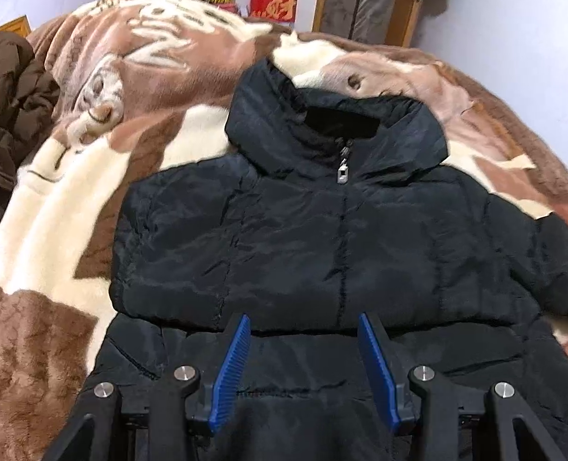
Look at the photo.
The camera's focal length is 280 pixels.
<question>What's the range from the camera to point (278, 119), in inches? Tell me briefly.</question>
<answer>The camera is separated from point (278, 119) by 13.8 inches.</answer>
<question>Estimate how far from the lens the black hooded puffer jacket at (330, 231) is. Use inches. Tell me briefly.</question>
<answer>The distance from the camera to the black hooded puffer jacket at (330, 231) is 9.8 inches.</answer>
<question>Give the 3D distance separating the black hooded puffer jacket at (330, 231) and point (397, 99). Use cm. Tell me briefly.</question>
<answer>Straight-line distance, the black hooded puffer jacket at (330, 231) to point (397, 99): 29.3 centimetres.</answer>
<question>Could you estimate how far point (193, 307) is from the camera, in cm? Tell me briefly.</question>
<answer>The estimated depth of point (193, 307) from the camera is 21.2 centimetres.</answer>
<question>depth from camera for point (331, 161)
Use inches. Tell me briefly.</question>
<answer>The distance between the lens and point (331, 161) is 13.1 inches.</answer>
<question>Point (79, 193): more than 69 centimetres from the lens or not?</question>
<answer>No</answer>
